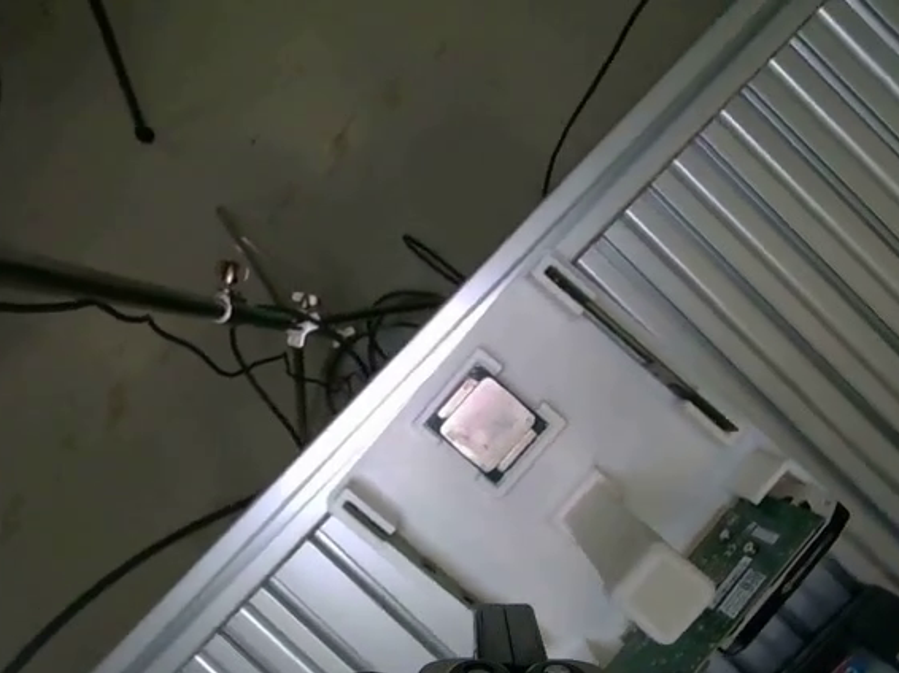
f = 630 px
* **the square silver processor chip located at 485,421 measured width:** 5.0 cm.
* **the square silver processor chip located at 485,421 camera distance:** 34.5 cm.
